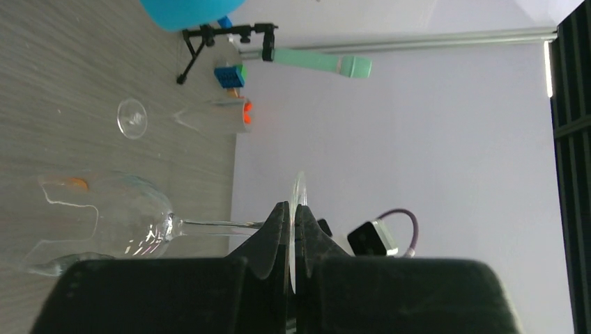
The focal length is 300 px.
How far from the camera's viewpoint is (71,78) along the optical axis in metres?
0.398

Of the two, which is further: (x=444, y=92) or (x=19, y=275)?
(x=444, y=92)

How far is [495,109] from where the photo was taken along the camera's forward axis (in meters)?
0.873

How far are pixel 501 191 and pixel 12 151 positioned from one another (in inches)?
40.52

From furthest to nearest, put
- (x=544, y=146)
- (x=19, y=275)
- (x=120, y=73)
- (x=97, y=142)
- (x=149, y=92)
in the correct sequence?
1. (x=544, y=146)
2. (x=149, y=92)
3. (x=120, y=73)
4. (x=97, y=142)
5. (x=19, y=275)

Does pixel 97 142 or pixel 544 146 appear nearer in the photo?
pixel 97 142

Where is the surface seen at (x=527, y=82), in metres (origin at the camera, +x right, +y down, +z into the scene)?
(0.678, -0.249, 0.869)

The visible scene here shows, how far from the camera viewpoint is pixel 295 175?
0.946 m

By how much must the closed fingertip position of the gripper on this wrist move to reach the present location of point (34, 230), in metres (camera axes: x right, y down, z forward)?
(-0.305, 0.056, 0.203)

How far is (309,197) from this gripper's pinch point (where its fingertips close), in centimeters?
78.3

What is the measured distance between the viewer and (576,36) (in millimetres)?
2350

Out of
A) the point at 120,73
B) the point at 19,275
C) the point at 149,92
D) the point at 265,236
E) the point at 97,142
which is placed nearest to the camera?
the point at 265,236

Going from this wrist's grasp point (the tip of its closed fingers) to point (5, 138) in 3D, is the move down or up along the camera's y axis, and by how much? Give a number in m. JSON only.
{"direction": "up", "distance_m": 0.050}

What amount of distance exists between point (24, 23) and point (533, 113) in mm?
1117

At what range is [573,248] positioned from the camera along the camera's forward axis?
2.370 meters

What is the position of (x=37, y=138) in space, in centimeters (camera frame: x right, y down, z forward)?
(-30.7, -3.5, 35.4)

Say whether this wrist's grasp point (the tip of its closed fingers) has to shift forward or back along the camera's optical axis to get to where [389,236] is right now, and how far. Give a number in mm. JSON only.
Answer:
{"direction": "forward", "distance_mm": 178}

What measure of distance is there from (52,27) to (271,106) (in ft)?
2.169

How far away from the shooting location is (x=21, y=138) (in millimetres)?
339

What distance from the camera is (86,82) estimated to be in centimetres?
42.0

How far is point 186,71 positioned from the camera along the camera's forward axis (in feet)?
2.107

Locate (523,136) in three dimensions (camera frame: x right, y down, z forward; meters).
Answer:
(0.648, -0.089, 0.849)

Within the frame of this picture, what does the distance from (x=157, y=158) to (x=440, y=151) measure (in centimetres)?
75.5

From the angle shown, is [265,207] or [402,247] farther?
[265,207]

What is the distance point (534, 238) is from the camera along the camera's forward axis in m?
0.806

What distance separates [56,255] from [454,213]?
890 millimetres

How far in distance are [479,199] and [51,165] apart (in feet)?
3.132
